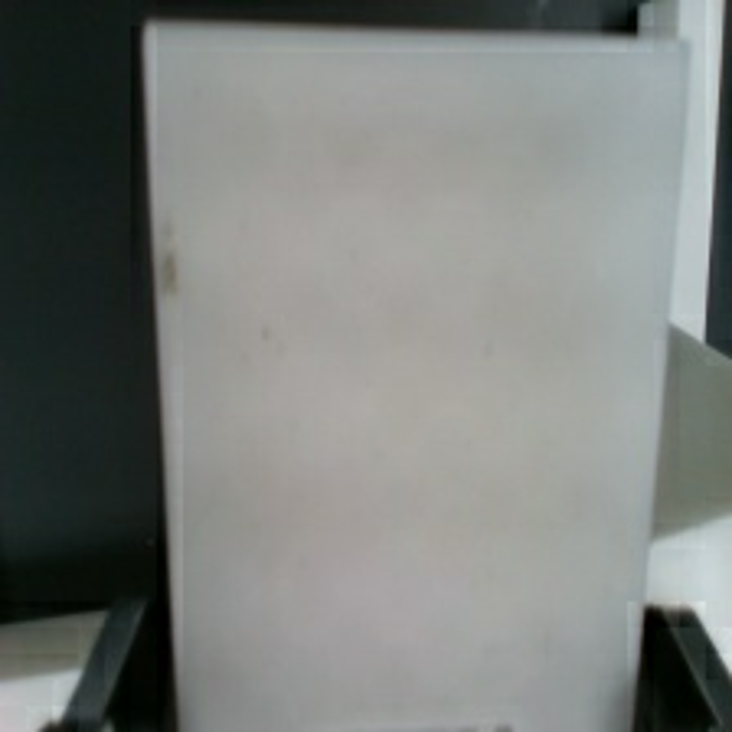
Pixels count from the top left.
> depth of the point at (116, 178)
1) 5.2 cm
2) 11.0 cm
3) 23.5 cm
3
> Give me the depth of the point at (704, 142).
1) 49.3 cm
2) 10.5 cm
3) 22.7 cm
3
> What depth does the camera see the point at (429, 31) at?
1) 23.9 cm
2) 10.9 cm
1
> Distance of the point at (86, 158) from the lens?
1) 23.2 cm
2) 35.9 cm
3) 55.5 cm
1
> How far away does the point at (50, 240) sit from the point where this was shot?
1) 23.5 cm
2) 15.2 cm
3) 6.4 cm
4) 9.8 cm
1
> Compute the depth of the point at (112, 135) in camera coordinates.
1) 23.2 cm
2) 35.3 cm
1
